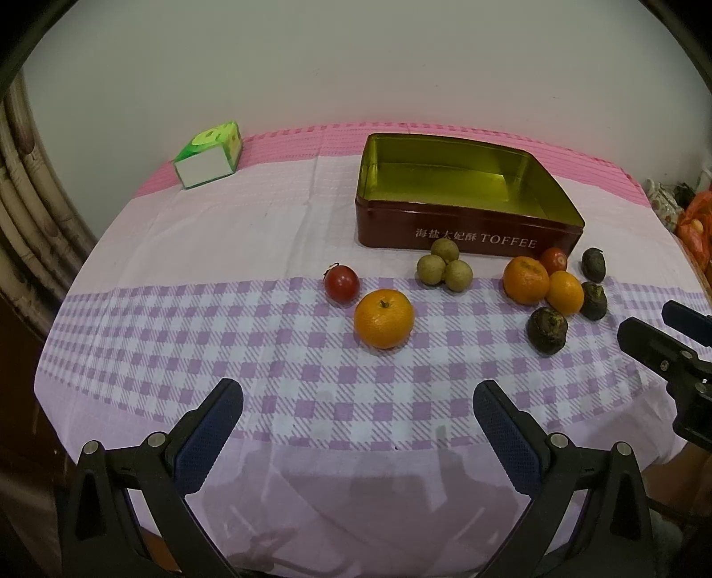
Range to the red tomato at (340, 282)? Tell me briefly.
The camera is 20.5 centimetres from the red tomato at (340, 282).

Camera distance of the spot at pixel (183, 464)? Tell me briefly.
That's 5.6 centimetres.

Order the lone orange at (384, 319) and the spot at pixel (489, 311) by distance to the camera: which is closest? Tell me briefly.
The lone orange at (384, 319) is the nearer one.

how far away is the spot at pixel (389, 143) from the camera in this shot
Tell me briefly.
Around 32.4 centimetres.

For this image, is the spot at pixel (273, 296) less than 40 centimetres away from the camera?
yes

Distance from the lone orange at (384, 319) to the spot at pixel (183, 464)? Tell me briefly.
Around 14.1 centimetres.

